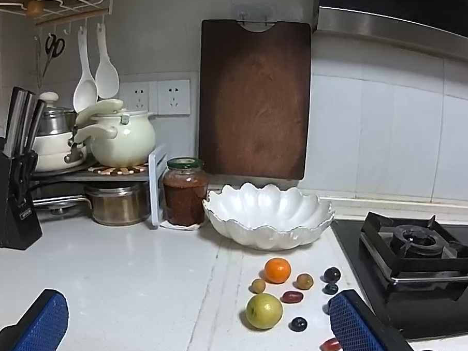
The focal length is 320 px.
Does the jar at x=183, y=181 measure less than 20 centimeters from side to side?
Yes.
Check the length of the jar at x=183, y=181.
15.5 centimeters.
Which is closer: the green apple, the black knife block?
The green apple.
